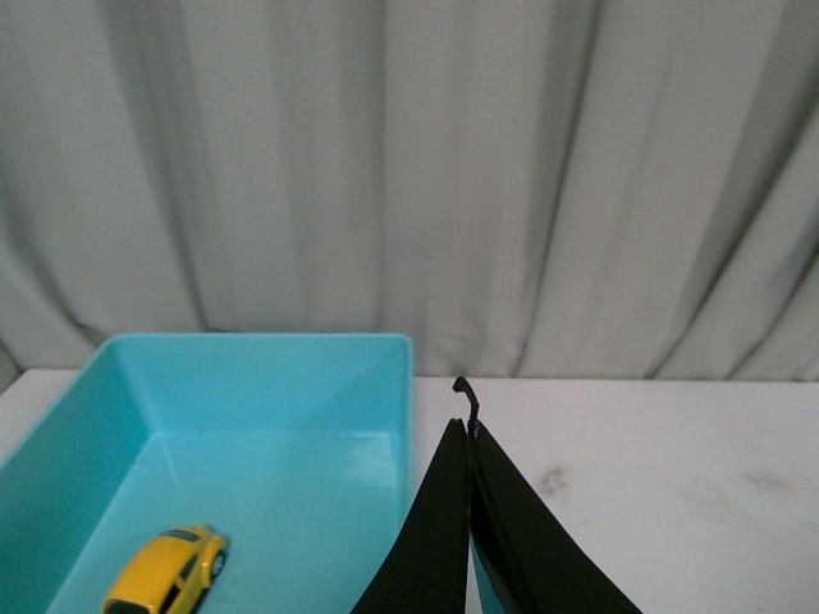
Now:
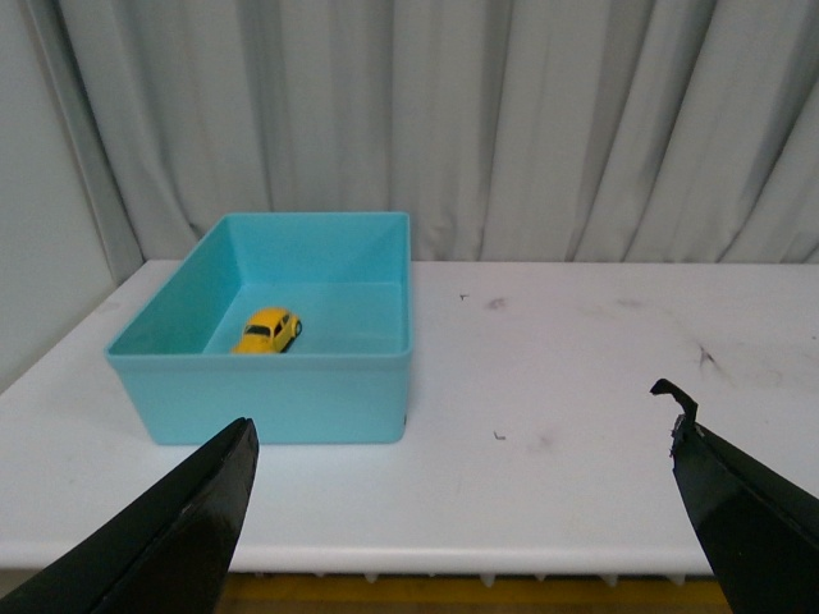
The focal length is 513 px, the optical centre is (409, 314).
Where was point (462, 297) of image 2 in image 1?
hidden
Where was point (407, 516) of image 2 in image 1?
hidden
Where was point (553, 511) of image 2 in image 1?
hidden
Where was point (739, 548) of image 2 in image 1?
on the gripper
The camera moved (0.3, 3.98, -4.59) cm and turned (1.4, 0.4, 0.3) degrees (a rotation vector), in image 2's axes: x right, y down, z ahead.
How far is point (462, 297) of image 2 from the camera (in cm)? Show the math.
In image 1: hidden, so can't triangulate
Depth ≈ 67.9 cm
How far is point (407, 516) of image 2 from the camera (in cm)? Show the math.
In image 1: hidden, so can't triangulate
Depth ≈ 38.4 cm
